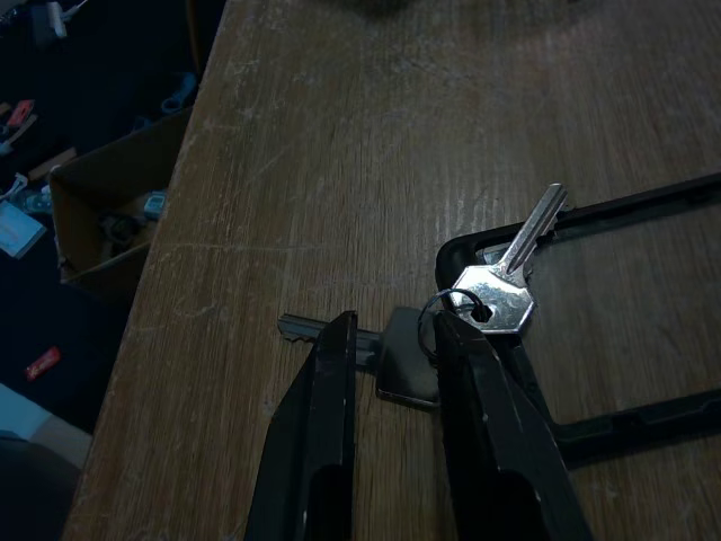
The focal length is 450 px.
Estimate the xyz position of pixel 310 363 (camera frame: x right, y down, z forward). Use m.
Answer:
(-0.010, 0.018, 0.089)

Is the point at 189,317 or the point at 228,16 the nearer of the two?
the point at 189,317

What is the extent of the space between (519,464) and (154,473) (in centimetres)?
11.3

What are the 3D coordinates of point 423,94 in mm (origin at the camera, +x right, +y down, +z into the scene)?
(24, -70, 179)

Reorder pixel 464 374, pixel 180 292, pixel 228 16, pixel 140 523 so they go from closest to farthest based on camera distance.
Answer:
pixel 464 374, pixel 140 523, pixel 180 292, pixel 228 16

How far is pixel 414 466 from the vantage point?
123mm

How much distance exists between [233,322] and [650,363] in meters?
0.12

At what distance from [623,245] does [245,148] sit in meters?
0.14

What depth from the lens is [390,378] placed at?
5.23 inches

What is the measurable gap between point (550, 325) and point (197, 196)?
13.4 cm

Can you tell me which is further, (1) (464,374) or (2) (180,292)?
(2) (180,292)

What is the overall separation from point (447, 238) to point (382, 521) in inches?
3.36

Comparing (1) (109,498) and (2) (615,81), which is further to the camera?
(2) (615,81)

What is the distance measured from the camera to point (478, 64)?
0.596 feet

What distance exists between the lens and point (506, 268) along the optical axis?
0.14 meters

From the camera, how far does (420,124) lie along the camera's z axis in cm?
17.3

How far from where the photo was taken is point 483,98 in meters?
0.17

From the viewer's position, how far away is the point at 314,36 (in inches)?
8.11

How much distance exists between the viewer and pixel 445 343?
100 millimetres

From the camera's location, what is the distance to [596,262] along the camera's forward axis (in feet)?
0.45

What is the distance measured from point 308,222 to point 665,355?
0.379 feet

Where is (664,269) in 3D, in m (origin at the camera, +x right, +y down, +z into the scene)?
(0.088, 0.000, 0.132)

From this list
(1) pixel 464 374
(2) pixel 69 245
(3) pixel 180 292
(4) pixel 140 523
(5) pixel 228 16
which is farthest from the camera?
(2) pixel 69 245
